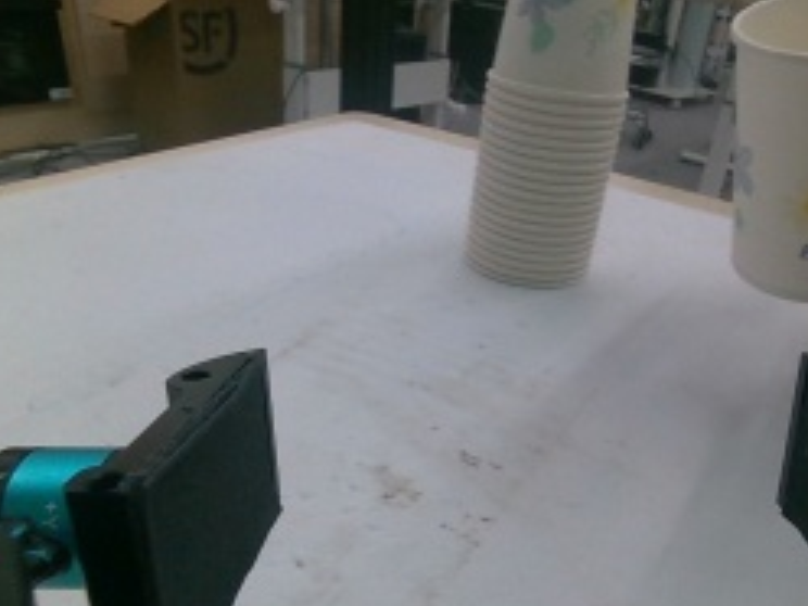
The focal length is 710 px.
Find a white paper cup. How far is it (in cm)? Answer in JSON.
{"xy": [565, 50], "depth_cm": 32.4}
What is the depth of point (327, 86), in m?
2.152
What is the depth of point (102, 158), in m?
2.390
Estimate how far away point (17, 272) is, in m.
0.333
